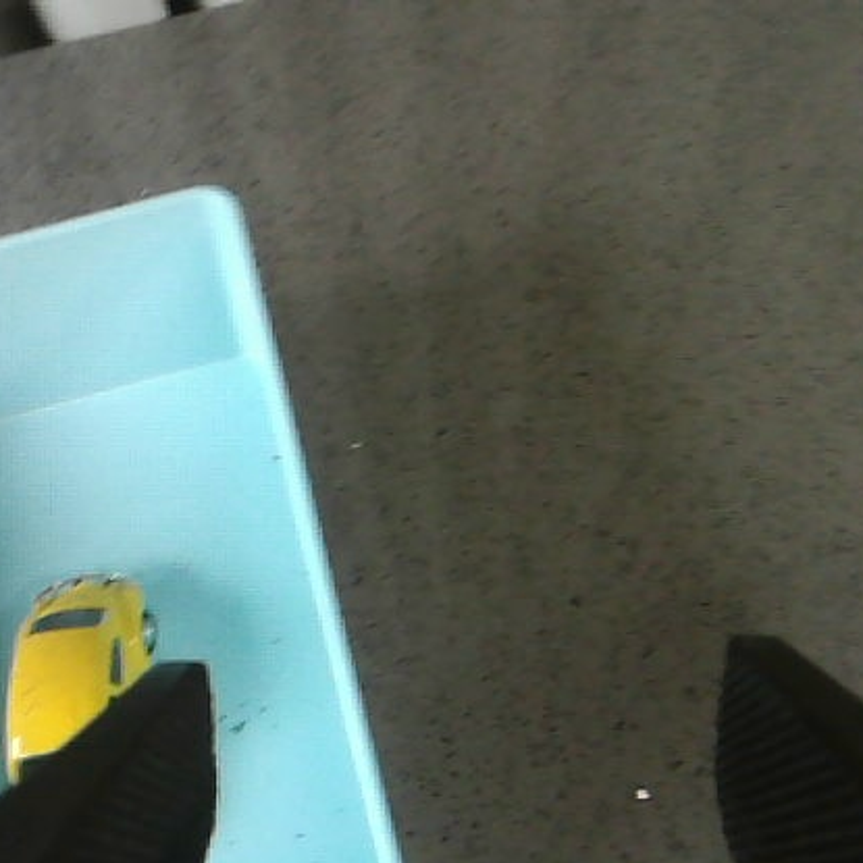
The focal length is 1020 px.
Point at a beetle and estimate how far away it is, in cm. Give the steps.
Location: (73, 666)
Endpoints: (6, 713), (143, 588)
Size in pixels = √((143 − 6)² + (713 − 588)²) = 185 px
Actual size ≈ 6.5 cm
Depth = focal length × actual size / size in pixels = 1020 × 6.5 / 185 = 35.8 cm
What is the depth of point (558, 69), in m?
0.53
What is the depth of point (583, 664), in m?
0.41
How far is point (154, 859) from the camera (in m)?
0.09
